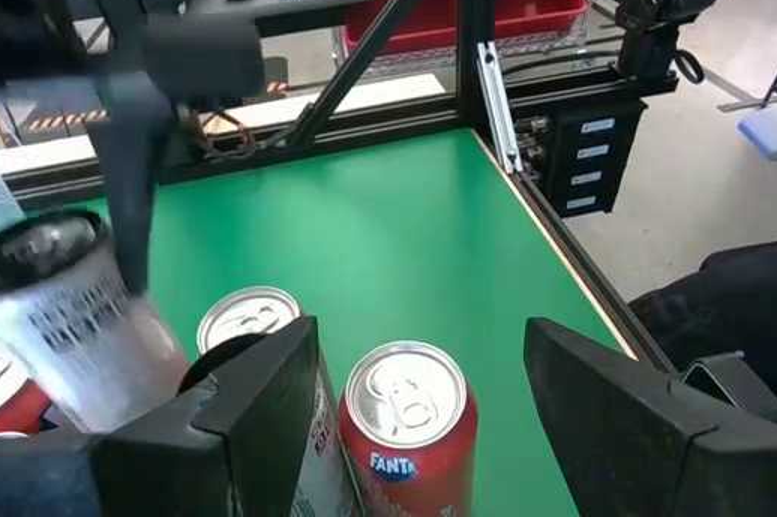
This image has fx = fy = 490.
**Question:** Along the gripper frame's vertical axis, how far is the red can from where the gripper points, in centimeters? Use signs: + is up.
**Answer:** -8.4

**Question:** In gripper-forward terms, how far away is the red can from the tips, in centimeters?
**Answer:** 7.0

